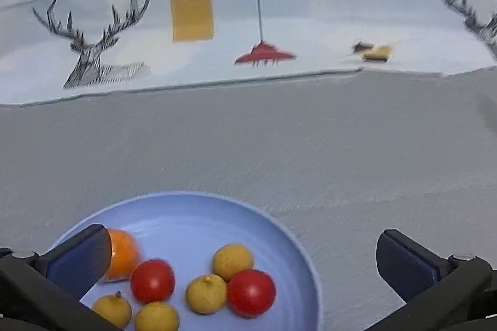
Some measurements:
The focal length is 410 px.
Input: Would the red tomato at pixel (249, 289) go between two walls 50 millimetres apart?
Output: yep
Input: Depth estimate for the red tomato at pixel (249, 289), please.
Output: 247 millimetres
